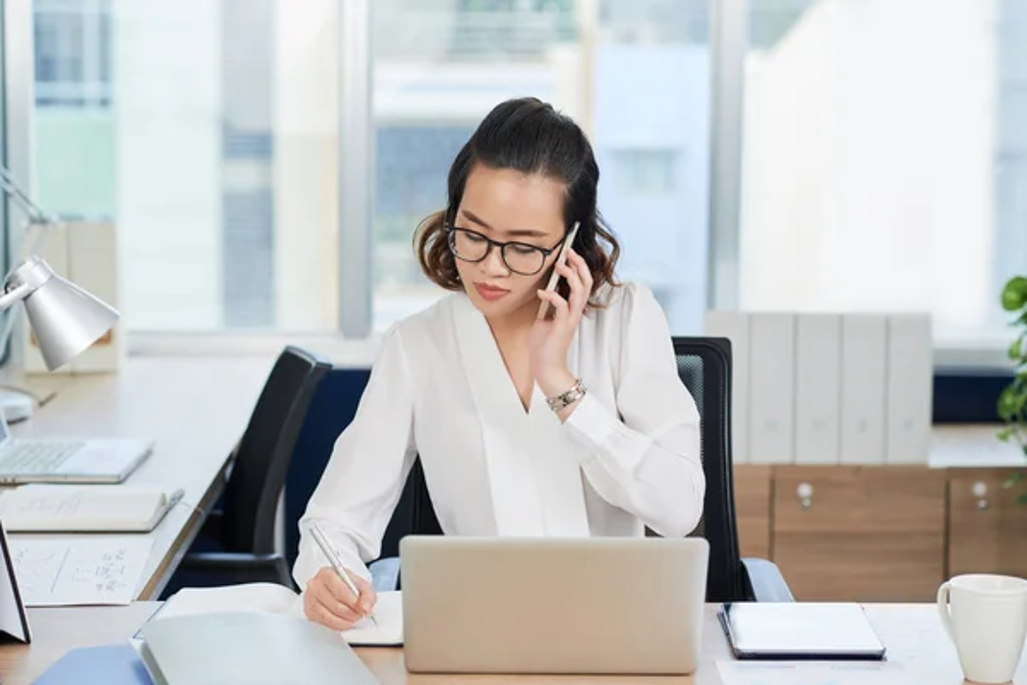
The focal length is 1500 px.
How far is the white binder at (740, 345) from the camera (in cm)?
337.9
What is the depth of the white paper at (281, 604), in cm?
165.0
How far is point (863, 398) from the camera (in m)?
3.408
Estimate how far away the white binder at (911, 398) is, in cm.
341.8
